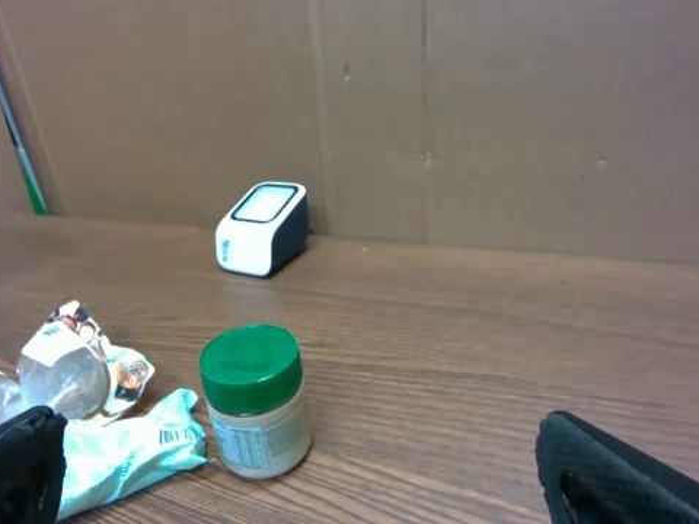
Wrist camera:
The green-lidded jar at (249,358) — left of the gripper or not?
yes

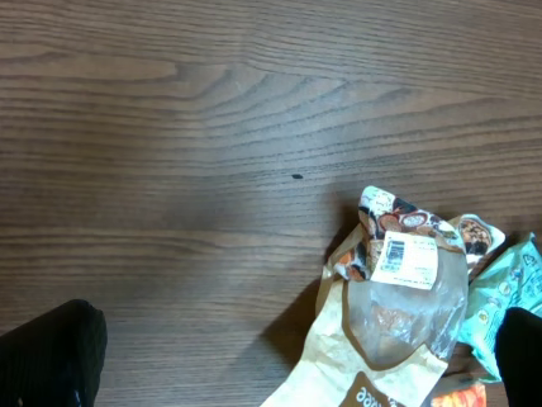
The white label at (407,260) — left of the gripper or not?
no

